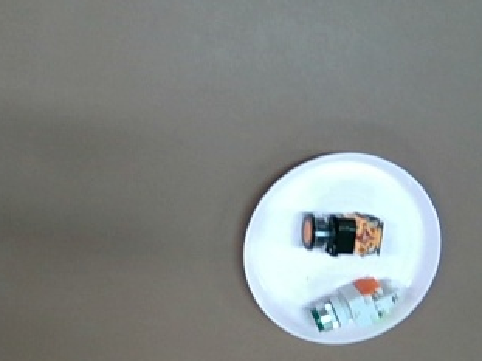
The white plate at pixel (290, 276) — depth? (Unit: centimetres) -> About 57.3 cm.
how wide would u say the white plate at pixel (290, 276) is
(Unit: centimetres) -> About 18.2 cm.
